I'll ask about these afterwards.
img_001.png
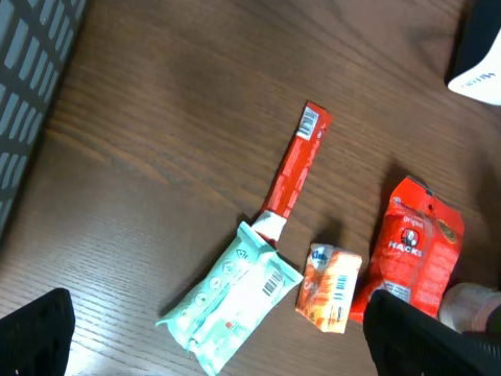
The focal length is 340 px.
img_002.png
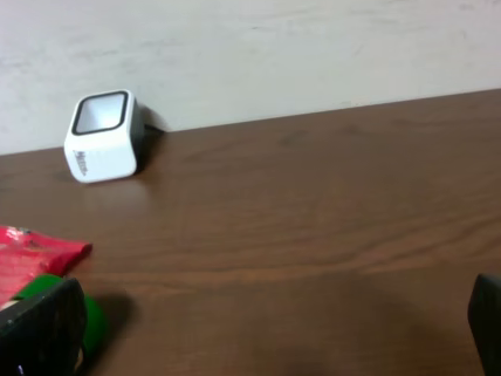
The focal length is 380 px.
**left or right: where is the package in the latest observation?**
left

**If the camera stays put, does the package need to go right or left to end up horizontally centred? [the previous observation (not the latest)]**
left

